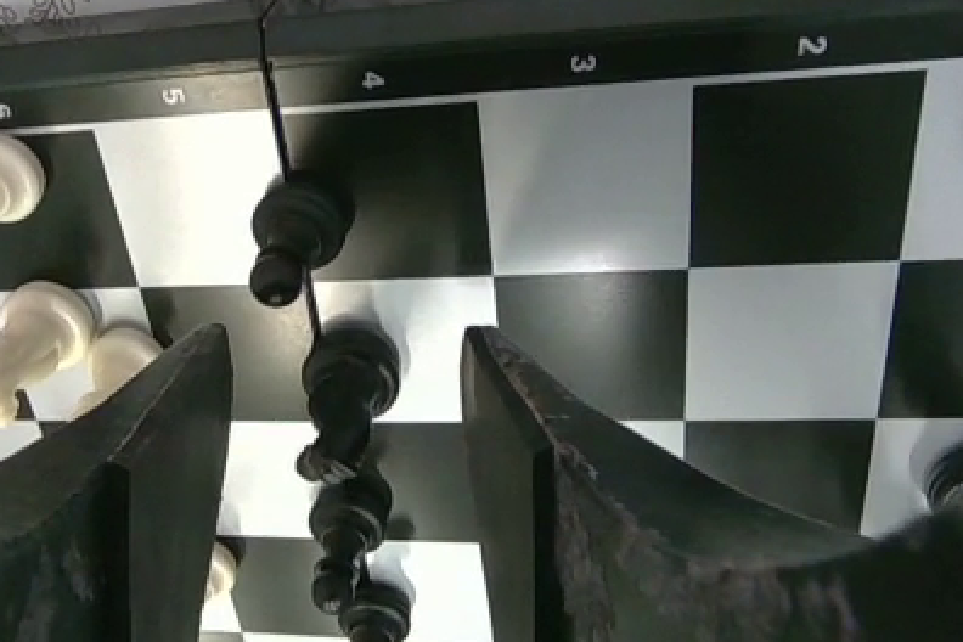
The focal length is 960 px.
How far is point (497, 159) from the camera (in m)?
0.151
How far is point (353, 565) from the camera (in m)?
0.181
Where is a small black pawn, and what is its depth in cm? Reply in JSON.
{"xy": [300, 220], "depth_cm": 15.3}
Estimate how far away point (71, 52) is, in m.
0.156
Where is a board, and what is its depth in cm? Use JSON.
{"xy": [733, 215], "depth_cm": 14.8}
